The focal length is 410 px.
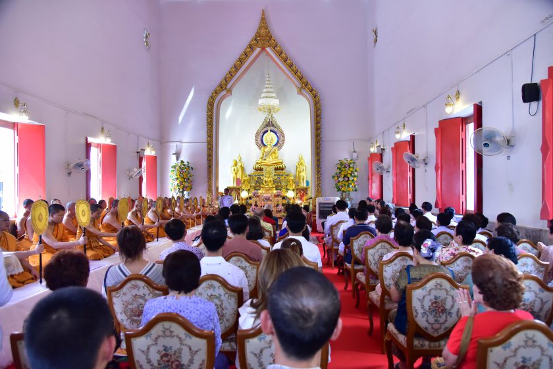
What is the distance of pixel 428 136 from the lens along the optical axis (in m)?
8.04

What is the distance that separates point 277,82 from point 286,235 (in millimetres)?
11457

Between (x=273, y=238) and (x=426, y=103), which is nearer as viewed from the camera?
(x=273, y=238)

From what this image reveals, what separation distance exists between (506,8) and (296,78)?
888 centimetres

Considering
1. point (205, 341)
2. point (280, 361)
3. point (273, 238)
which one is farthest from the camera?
point (273, 238)

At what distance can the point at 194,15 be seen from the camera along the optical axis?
45.4 ft

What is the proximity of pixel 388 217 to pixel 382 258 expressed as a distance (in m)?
0.56

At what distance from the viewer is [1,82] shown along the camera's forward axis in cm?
630

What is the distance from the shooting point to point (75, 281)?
216 cm

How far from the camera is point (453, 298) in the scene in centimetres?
262

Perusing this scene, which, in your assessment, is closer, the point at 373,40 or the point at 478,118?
the point at 478,118

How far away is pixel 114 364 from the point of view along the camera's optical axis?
6.02ft

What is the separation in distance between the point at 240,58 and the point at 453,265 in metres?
11.6

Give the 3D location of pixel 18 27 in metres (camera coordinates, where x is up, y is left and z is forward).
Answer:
(2.59, 4.24, 6.74)

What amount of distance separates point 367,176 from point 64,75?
936 centimetres

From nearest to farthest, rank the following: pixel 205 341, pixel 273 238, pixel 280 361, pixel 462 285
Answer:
pixel 280 361 → pixel 205 341 → pixel 462 285 → pixel 273 238

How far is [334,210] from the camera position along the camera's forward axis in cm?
908

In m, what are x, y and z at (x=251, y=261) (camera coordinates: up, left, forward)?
(-0.65, 0.21, 3.47)

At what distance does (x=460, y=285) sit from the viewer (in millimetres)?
2557

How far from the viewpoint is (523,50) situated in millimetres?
4766

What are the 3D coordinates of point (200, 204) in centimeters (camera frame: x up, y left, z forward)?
(-53, 203, 1094)

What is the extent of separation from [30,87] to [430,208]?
23.2 feet
